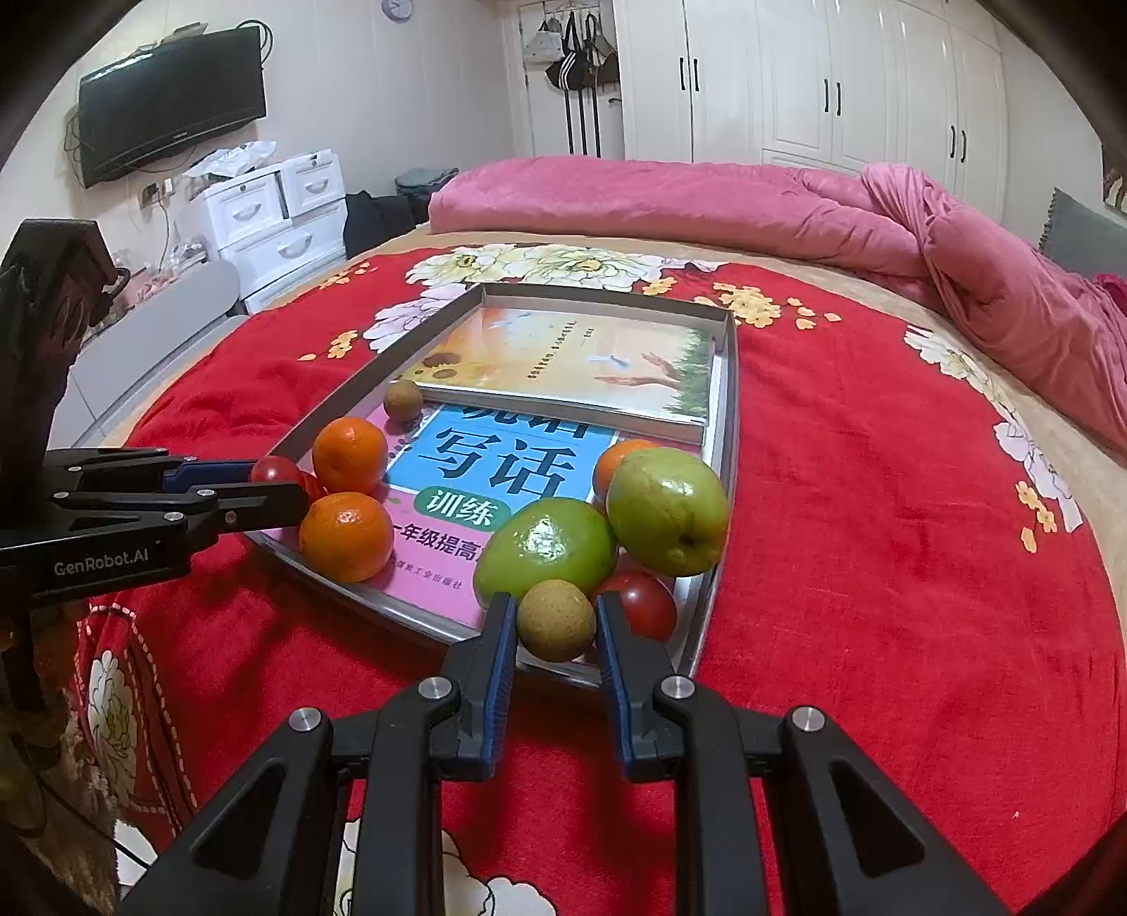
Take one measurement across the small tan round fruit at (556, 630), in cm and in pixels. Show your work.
True size ≈ 2.4 cm
Edges: (556, 579), (556, 662)
Apparent size = 662 − 579 = 83 px
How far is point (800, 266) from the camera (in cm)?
50.8
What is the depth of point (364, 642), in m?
0.157
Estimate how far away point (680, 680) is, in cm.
7.8
